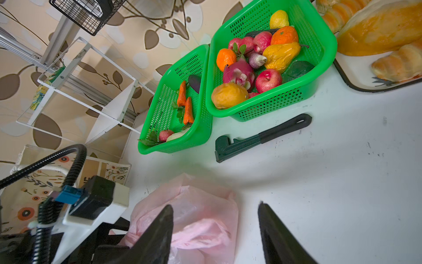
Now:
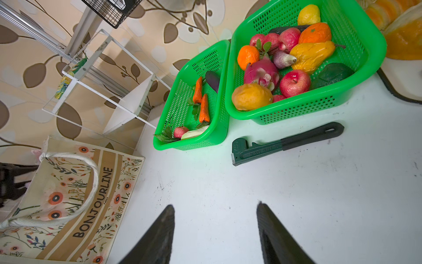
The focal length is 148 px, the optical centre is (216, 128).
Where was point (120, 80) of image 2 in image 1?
[102, 88]
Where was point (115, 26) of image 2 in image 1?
[93, 34]
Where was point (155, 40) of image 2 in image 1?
[136, 46]
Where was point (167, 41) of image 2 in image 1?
[148, 47]
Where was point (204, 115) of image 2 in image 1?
[188, 117]
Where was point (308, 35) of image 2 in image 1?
[278, 37]
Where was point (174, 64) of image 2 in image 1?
[157, 69]
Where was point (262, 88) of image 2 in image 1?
[238, 86]
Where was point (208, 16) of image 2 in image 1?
[187, 23]
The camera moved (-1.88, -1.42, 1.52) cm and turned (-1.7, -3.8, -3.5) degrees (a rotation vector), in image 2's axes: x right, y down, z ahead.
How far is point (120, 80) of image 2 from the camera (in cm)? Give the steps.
Match in image 1: (102, 88)
Lens distortion: small
With the camera's turn undone = (102, 88) rotated by (1.7, 3.8, 3.5) degrees = (119, 79)
Shift in x = 119 - 120 = -1 px, too small to triangulate
Depth by eye ~ 78.9 cm
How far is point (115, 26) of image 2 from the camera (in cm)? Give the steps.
Match in image 1: (93, 34)
Lens distortion: small, but non-square pixels can throw off triangulation
Depth by eye ~ 39.2 cm
